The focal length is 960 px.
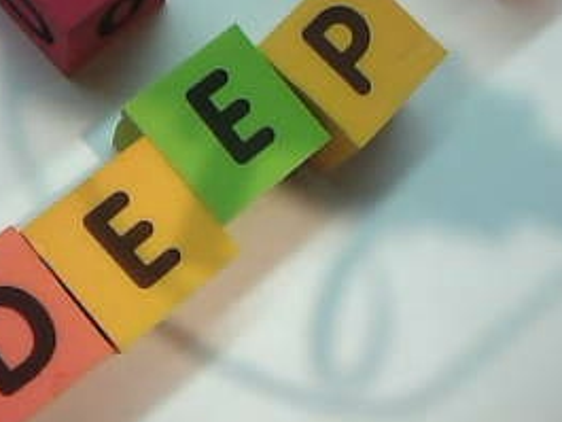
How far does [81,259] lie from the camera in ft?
0.989

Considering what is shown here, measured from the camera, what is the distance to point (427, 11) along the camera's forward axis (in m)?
0.400

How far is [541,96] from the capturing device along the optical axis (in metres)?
0.406

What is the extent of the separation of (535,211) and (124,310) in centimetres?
18.4

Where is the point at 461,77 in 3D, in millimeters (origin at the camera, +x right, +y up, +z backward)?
(75, 55, -399)

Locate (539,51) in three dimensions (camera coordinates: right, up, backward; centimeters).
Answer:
(11.0, 6.8, -41.0)

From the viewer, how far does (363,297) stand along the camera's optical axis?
1.226 ft

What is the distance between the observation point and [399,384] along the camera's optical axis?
14.62 inches

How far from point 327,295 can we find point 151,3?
0.129m

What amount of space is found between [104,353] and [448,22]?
8.00 inches

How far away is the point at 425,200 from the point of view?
0.386 meters

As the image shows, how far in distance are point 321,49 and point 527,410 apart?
6.57 inches

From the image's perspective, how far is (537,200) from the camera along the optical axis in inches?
15.68

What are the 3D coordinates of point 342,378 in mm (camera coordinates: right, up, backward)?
(24, -64, -366)

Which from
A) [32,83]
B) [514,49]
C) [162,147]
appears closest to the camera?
[162,147]

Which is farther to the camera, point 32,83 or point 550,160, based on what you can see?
point 550,160

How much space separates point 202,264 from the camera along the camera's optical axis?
1.017ft

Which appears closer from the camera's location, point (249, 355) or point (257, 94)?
point (257, 94)

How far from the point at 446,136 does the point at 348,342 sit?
0.094 metres

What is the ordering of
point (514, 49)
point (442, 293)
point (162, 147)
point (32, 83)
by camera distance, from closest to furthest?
point (162, 147), point (32, 83), point (442, 293), point (514, 49)

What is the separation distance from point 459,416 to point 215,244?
0.131 metres

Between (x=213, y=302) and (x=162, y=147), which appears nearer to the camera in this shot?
(x=162, y=147)

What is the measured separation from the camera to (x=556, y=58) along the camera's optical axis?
411mm
